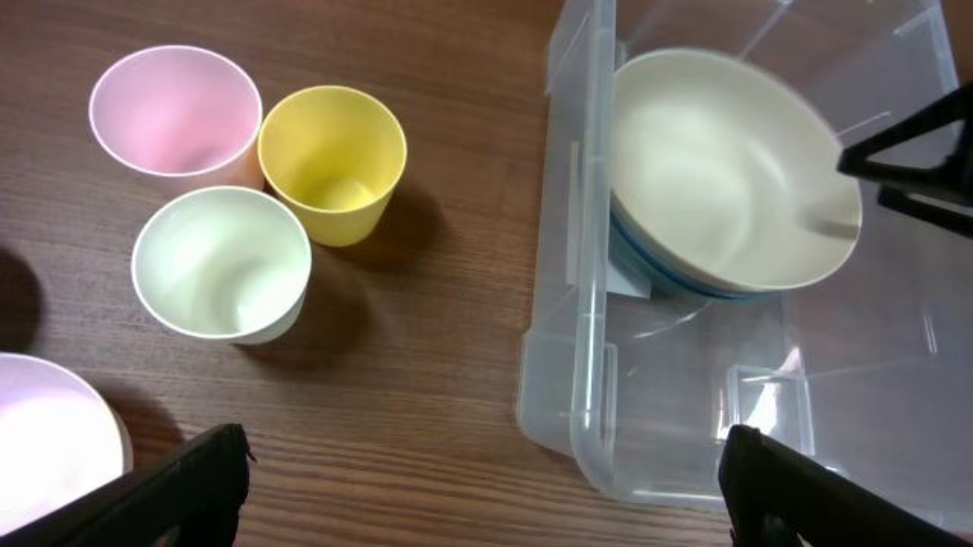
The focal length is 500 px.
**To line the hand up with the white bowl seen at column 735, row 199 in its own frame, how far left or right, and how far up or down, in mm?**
You'd move 194mm right and 44mm down.

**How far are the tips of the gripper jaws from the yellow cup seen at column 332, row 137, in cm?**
I'd put it at 26.1cm.

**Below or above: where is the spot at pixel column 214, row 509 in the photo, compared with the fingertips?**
The spot at pixel column 214, row 509 appears below the fingertips in the photo.

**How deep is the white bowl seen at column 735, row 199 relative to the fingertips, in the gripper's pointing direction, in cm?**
Estimated 30.3cm.

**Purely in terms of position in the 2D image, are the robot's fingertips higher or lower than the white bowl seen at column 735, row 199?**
In the 2D image, the robot's fingertips appear lower than the white bowl seen at column 735, row 199.

